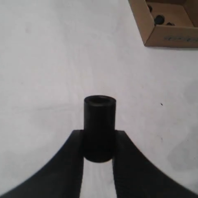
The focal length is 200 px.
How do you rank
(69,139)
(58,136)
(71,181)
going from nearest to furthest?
(71,181)
(69,139)
(58,136)

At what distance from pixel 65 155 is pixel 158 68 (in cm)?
32.2

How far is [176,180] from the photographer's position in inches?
10.99

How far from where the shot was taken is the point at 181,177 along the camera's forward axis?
283mm

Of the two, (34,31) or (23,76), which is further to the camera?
(34,31)

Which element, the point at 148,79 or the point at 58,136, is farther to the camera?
the point at 148,79

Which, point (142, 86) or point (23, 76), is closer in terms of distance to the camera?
point (23, 76)

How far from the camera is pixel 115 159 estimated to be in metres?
0.107

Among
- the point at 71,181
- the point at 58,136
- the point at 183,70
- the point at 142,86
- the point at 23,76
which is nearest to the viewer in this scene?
the point at 71,181

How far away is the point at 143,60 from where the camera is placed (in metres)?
0.375

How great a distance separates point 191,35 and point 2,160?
1.244 ft

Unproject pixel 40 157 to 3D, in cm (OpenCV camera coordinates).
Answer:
(-7.2, 7.2, 25.5)

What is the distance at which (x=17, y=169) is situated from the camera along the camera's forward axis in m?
0.243

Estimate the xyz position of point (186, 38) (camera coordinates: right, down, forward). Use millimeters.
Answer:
(170, -117, 394)

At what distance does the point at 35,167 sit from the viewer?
0.248m

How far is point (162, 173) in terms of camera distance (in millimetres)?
77

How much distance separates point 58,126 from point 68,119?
0.017 m

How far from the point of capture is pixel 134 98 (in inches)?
12.97

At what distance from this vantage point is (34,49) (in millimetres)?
333

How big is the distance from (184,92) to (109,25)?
0.635 ft

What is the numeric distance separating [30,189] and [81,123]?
0.225 metres

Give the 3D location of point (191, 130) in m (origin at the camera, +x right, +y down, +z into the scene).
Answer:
(0.145, 0.050, 0.323)

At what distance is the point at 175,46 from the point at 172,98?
4.91 inches
